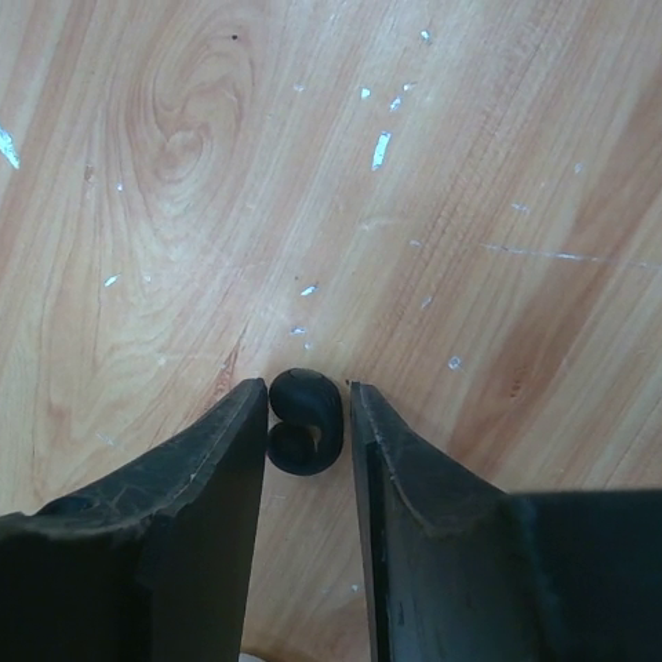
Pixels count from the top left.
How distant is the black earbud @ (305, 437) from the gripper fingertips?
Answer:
Around 1.1 centimeters
